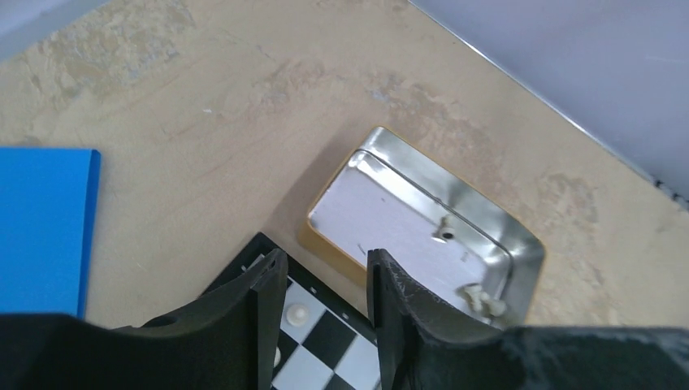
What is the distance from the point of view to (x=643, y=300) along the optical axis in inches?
14.82

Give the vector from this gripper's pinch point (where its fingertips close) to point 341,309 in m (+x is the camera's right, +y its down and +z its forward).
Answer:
(0.001, 0.061, 0.123)

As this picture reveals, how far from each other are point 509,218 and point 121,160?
0.330m

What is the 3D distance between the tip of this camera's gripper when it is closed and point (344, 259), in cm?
11.2

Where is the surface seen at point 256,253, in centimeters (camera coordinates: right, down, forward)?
(-7.2, 4.3, 26.7)

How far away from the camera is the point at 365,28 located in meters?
0.402

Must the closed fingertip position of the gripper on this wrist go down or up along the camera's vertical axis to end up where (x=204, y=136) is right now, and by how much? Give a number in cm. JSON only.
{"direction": "up", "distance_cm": 7.9}

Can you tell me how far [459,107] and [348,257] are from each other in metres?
0.244

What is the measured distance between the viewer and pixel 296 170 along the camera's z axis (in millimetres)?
318

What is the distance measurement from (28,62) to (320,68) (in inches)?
9.79

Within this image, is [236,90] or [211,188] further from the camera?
[236,90]

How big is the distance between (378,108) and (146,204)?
0.767 ft

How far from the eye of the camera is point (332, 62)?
0.372 m

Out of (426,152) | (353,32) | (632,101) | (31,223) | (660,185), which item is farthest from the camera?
(660,185)

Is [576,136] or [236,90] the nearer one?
[236,90]

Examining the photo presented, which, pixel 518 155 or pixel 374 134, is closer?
pixel 374 134

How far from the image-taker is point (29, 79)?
0.281 m

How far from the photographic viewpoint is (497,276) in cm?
33.4

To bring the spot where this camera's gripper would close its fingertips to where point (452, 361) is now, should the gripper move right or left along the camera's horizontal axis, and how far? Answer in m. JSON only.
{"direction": "right", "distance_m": 0.021}

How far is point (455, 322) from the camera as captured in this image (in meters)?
0.072

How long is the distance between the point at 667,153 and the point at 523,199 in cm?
26.0

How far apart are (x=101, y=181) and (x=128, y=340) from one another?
28.4 centimetres

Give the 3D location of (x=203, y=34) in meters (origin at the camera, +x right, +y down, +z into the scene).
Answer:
(-0.144, -0.161, 0.340)

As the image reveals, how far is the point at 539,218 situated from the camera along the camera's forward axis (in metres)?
0.375

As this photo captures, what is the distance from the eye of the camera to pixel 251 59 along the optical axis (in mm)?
345

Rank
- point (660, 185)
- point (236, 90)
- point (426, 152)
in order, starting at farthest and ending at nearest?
point (660, 185) → point (426, 152) → point (236, 90)

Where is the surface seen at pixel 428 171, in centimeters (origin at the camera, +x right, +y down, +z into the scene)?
(7.1, -2.4, 31.7)
